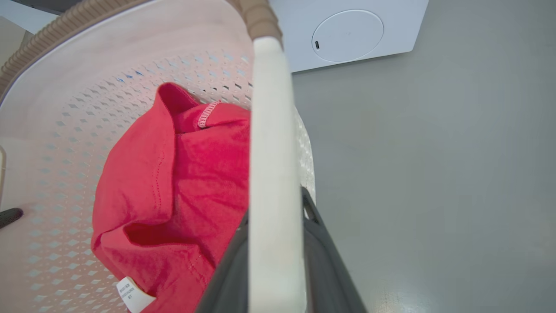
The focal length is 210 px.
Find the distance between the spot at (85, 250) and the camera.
20.0 centimetres from the camera.
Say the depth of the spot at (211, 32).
About 12.3 centimetres.
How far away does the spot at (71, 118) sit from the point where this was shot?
17.5 centimetres or so.
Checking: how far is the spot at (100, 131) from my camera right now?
Roughly 19.5 centimetres.
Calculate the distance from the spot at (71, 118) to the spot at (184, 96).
It's about 10.6 centimetres.
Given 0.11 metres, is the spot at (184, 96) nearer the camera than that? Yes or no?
no
